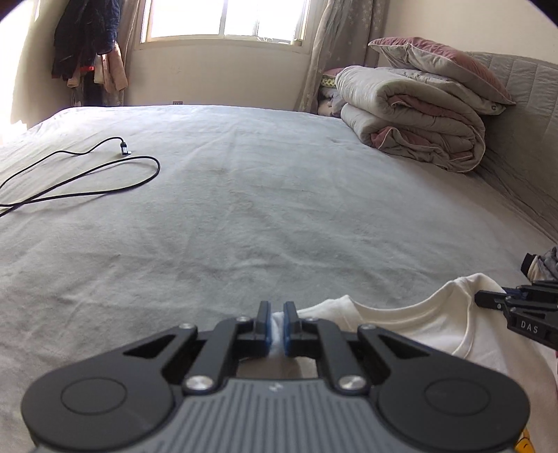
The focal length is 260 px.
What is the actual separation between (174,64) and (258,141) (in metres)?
1.793

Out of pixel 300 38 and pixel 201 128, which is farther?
pixel 300 38

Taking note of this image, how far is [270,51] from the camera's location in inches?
65.99

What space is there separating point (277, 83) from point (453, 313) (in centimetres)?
214.9

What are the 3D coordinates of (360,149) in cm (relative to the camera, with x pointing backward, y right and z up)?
(-67.5, 24.2, 27.1)

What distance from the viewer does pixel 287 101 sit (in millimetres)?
1935

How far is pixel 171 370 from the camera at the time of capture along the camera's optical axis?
67 millimetres

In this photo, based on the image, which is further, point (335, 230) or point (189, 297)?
point (335, 230)

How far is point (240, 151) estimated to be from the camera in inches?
19.82

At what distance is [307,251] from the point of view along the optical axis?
0.267 m

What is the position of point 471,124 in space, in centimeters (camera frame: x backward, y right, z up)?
(-65.1, 69.5, 42.8)

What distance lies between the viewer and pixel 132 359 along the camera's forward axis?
0.063 metres

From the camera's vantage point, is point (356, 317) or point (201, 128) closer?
point (356, 317)

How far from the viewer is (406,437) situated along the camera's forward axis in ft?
0.126

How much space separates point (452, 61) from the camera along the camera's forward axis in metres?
0.509

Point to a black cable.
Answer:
[87, 174]

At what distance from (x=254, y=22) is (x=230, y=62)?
0.469 meters

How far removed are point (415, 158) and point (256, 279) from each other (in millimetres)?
741
